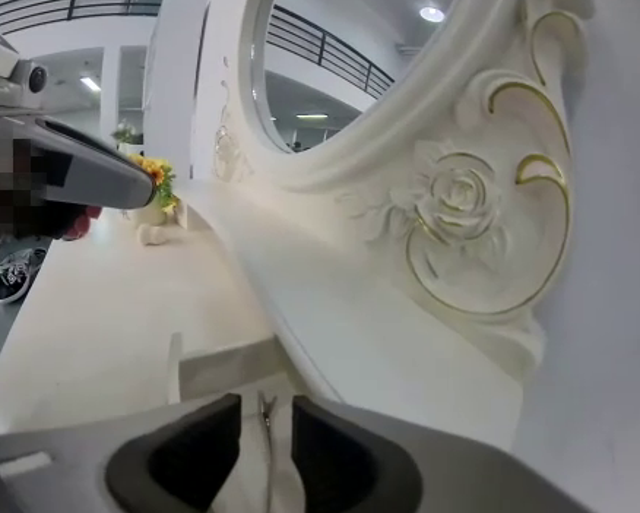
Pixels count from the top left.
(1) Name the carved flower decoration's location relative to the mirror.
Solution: On the mirror's white frame
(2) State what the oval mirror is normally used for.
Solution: It is normally used for looking at your own reflection.
(3) camera to the spot at (450,142) distance pls
Report lengths in mm.
Solution: I'd say 166 millimetres.
(4) what depth is the spot at (184,222) at
Report lengths in mm.
Solution: It's roughly 434 millimetres from the lens.
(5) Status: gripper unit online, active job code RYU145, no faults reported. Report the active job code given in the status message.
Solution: The active job code is RYU145.
(6) So how far away from us is the open vanity drawer at (225,367) in this picture in mm?
Solution: Roughly 137 millimetres.
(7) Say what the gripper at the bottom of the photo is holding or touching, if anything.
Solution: A thin, silvery metal object
